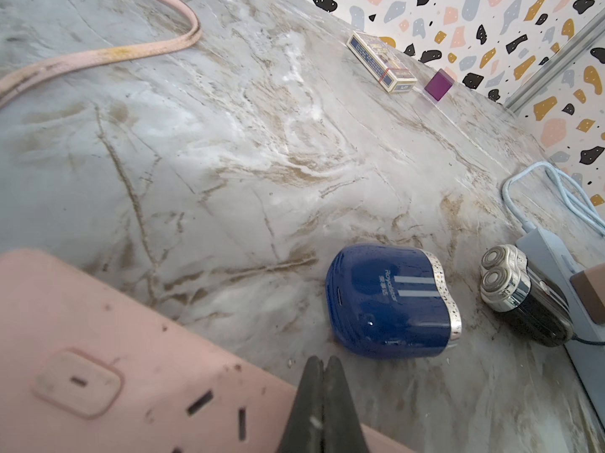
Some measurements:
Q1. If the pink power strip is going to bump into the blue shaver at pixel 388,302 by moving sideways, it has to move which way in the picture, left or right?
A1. right

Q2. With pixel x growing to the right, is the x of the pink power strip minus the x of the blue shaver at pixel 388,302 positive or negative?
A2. negative

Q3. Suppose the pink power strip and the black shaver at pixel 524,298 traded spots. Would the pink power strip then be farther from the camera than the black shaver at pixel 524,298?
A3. yes

